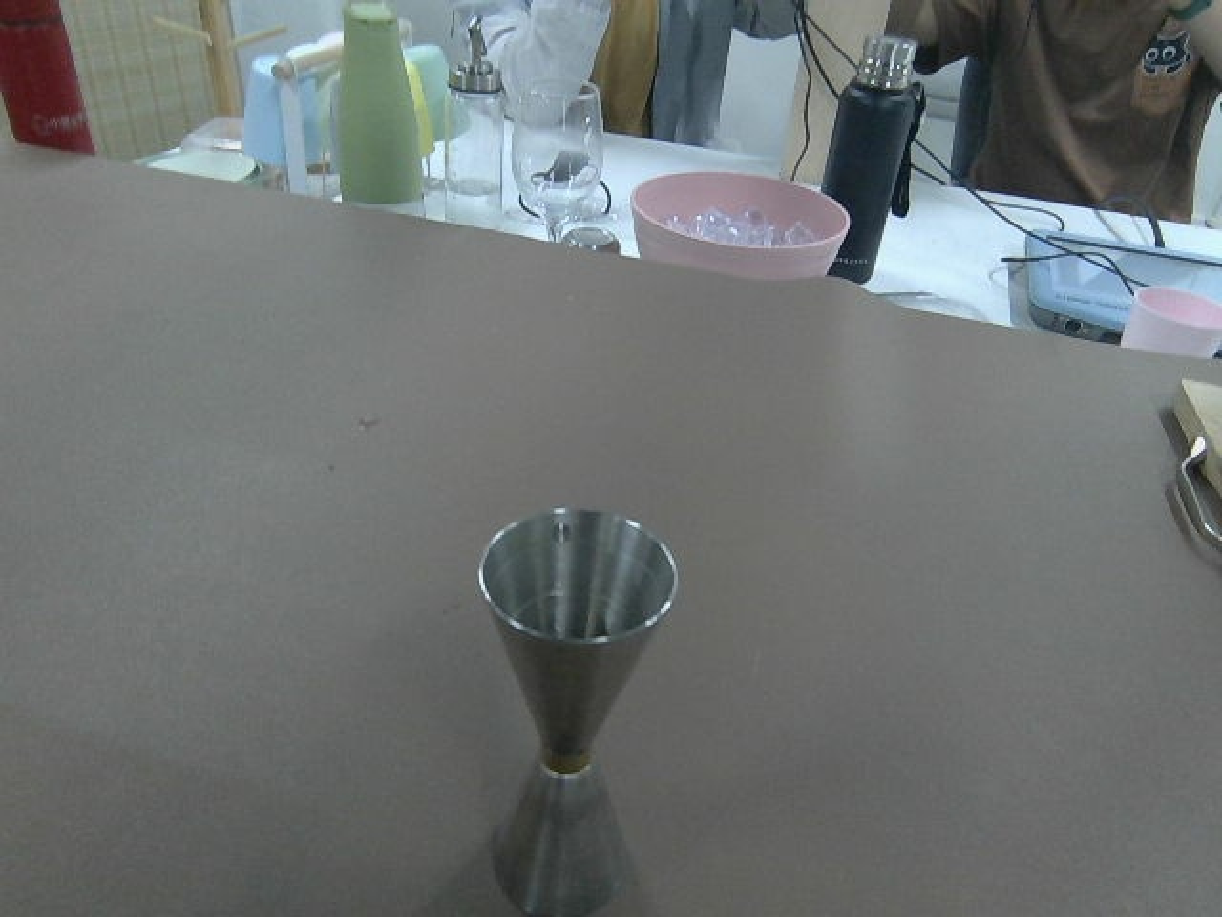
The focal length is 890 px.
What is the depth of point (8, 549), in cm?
36.7
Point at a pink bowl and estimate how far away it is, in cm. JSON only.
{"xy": [680, 195], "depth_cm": 86.2}
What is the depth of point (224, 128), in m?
0.981
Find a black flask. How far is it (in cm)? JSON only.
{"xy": [875, 113], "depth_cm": 81.7}
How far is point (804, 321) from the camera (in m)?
0.599
